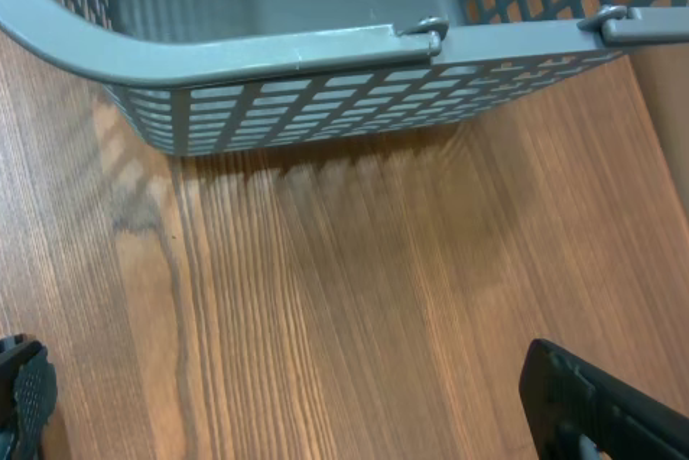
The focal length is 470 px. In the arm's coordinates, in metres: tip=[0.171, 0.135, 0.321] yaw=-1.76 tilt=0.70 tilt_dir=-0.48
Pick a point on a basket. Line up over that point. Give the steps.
Basket: pixel (260, 42)
Where the gripper would land: (196, 315)
Gap right in the image ~ 0.003 m
Gap up in the image ~ 0.106 m
Image right, in the arm's axes = (cos(yaw), sin(yaw)) = (cos(-1.76), sin(-1.76)) = (-0.188, -0.982)
Image up, in the arm's axes = (-sin(yaw), cos(yaw)) = (0.982, -0.188)
Move = gap right * image right + gap up * image up = 0.003 * (-0.188, -0.982) + 0.106 * (0.982, -0.188) = (0.104, -0.023) m
Target = tip + move = (0.171, 0.135) + (0.104, -0.023) = (0.275, 0.112) m
Length of the move = sqrt(0.104**2 + (-0.023)**2) = 0.107 m
Lined up already (within 0.02 m)? 0.107 >= 0.02, so no
